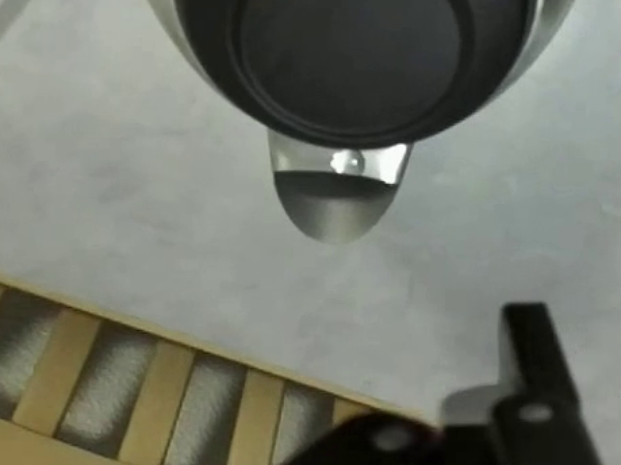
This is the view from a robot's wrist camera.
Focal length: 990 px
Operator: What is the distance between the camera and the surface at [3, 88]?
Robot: That's 50.7 centimeters.
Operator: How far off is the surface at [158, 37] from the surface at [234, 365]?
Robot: Straight line: 24.8 centimeters.
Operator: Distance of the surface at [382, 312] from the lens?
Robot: The depth is 57.0 centimeters.
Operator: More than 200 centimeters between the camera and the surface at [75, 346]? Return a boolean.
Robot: False
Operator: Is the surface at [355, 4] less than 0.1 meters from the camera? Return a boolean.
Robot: False
